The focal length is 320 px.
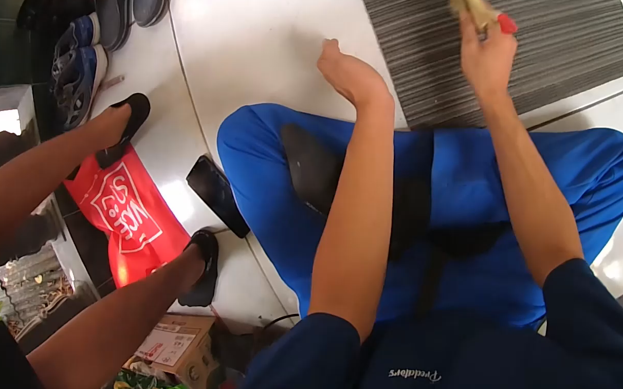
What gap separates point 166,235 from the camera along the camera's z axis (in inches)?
26.41

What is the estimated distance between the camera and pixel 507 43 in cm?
30.6

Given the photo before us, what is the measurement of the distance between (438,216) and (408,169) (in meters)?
0.085

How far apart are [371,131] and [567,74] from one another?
0.383m

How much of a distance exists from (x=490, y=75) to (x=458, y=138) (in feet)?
0.396

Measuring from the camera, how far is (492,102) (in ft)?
1.087

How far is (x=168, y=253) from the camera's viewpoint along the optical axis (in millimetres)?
692

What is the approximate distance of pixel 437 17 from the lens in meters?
0.405

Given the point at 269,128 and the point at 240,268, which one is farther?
the point at 240,268

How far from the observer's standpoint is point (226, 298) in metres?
0.706

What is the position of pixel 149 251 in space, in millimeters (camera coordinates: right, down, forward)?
(-407, 152, 707)

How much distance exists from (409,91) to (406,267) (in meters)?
0.269

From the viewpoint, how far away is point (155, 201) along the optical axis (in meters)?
0.655

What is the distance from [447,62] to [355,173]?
0.255 meters

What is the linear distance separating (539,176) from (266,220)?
14.48 inches

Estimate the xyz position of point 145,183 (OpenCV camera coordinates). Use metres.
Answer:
(-0.383, -0.011, 0.651)

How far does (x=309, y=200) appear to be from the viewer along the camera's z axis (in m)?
0.399

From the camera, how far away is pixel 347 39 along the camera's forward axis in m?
0.456

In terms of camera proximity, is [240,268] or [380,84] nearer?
[380,84]

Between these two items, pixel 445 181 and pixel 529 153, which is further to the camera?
pixel 445 181

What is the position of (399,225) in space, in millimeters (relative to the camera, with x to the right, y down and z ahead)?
(122, 46, 430)
